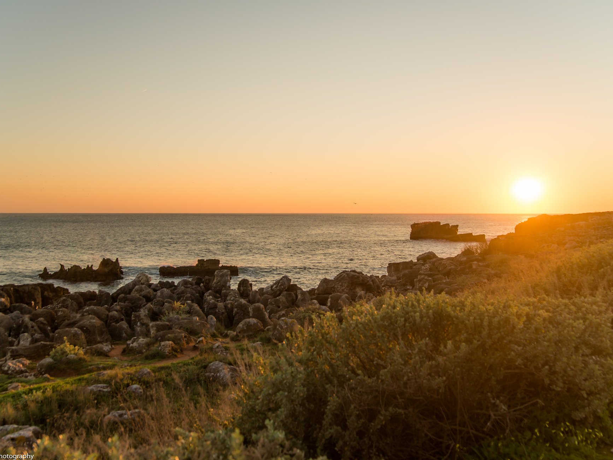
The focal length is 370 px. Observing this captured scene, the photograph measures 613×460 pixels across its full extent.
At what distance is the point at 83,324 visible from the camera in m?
14.9

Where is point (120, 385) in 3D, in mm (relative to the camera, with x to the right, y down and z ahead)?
(-4601, 3839, 9024)

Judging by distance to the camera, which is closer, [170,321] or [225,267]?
[170,321]

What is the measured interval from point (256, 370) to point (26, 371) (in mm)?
8395

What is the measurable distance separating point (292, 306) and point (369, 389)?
1723 centimetres

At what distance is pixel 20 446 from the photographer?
5625mm

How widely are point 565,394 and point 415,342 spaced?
1985mm

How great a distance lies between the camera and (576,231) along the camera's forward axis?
3181 centimetres

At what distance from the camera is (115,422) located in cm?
706

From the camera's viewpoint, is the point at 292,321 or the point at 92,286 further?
the point at 92,286

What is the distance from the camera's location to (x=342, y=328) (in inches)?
208

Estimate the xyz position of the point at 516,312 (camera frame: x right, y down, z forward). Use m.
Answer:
(2.97, 1.17, 5.27)

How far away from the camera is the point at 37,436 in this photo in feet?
21.1

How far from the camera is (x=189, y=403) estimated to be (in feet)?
25.8

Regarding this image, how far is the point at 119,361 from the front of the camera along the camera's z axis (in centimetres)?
1185

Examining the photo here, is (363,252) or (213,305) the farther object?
(363,252)

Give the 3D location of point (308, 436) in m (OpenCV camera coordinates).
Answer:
(0.02, 2.44, 4.34)

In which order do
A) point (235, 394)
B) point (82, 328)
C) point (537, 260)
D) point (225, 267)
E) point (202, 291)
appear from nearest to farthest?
point (235, 394) < point (82, 328) < point (537, 260) < point (202, 291) < point (225, 267)

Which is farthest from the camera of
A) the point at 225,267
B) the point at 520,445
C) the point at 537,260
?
the point at 225,267

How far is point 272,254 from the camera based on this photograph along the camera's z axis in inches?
2350

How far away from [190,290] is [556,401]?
22414 millimetres

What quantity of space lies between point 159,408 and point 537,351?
22.7 ft

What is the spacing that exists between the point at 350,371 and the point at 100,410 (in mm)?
6026
